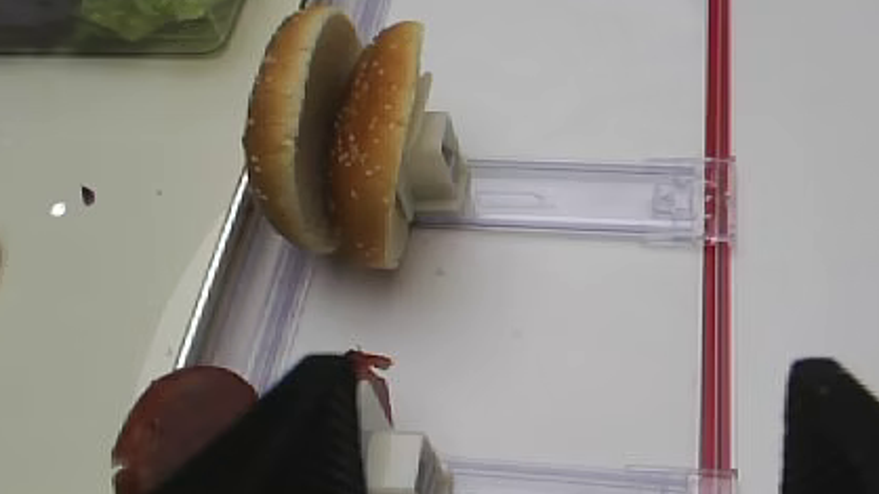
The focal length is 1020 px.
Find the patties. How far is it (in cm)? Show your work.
Pixel: (179, 427)
Endpoints: (114, 468), (230, 370)
Apparent size = sqrt((230 - 114)**2 + (468 - 370)**2) = 152 px
True size ~ 4.7 cm
Distance from the camera = focal length * true size / apparent size = 1020 * 4.7 / 152 = 31.5 cm
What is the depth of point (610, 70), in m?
0.457
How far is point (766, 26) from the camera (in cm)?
46.9
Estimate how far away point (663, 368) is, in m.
0.369
